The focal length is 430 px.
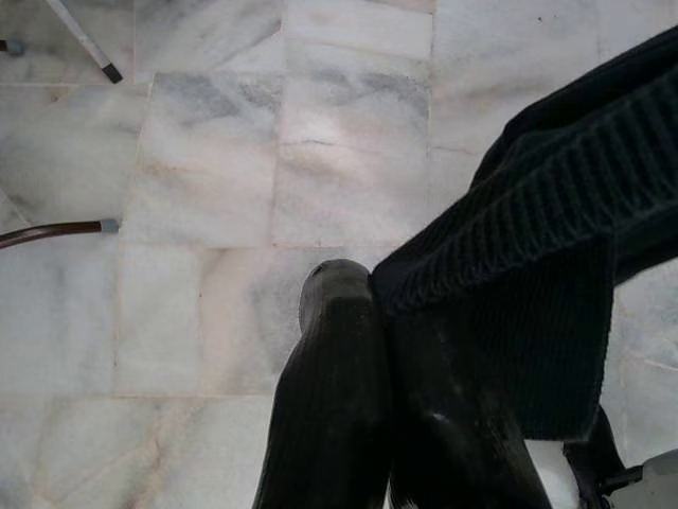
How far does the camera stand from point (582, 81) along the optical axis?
8.2 cm

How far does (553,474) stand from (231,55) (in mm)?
904

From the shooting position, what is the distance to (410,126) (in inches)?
30.73

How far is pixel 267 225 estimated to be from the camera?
73.9cm

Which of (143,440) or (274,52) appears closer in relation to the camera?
(143,440)

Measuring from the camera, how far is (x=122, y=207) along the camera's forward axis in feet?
2.477

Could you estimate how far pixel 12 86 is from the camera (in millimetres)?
840

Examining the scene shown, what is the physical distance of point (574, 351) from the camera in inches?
3.24

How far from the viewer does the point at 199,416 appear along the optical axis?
671 millimetres

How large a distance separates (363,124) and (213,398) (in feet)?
1.760

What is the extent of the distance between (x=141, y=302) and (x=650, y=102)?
2.503ft

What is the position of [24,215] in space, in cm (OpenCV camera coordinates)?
(-57.6, -7.1, 76.5)

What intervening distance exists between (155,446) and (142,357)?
0.139m

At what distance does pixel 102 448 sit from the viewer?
664 millimetres

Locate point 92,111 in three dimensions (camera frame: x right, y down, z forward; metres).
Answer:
(-0.482, -0.274, 0.813)

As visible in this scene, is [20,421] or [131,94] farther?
[131,94]

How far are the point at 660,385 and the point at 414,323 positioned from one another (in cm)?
76.6

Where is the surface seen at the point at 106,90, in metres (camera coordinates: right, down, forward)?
(-0.460, -0.318, 0.822)

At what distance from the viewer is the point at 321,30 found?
0.839 m

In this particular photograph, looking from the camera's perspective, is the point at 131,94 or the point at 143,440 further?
the point at 131,94

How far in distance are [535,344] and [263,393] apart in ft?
2.129
